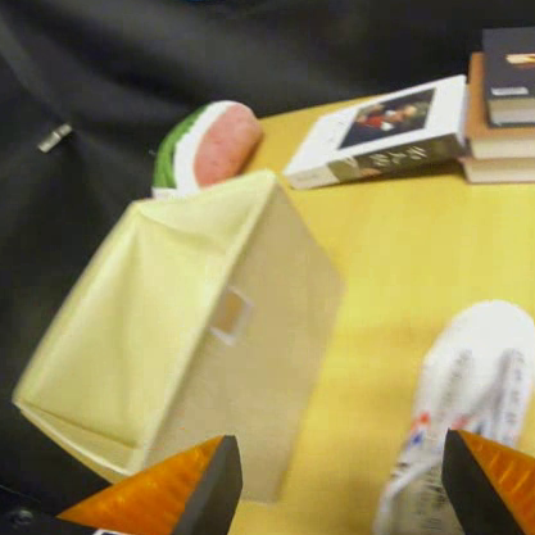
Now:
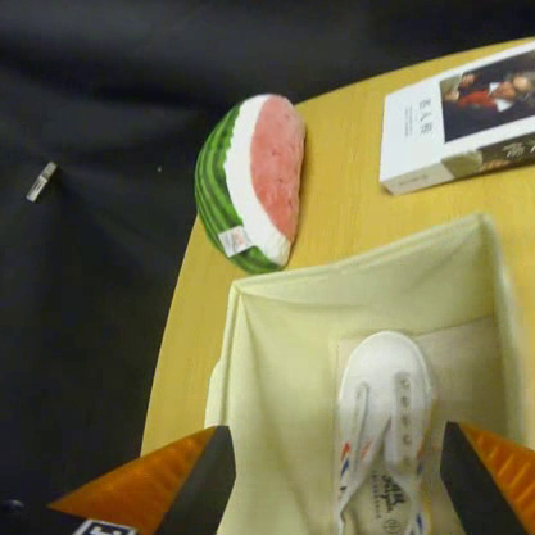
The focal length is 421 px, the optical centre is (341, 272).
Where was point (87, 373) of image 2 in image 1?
[33, 303]
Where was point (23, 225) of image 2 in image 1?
[29, 167]
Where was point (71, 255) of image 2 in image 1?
[55, 203]
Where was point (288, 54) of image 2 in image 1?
[265, 73]
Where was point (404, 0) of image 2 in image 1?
[371, 42]
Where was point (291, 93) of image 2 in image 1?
[259, 105]
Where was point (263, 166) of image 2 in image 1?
[205, 150]
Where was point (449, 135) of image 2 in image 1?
[341, 145]
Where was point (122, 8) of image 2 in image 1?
[152, 11]
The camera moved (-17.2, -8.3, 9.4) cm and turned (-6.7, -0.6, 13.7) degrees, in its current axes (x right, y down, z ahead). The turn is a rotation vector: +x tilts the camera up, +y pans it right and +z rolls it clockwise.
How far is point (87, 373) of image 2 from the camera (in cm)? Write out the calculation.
Match in image 1: (33, 303)
Lens distortion: too large to triangulate
Depth ≈ 74.3 cm
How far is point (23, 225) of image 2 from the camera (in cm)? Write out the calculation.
Match in image 1: (29, 167)
Lens distortion: too large to triangulate
Depth ≈ 67.6 cm
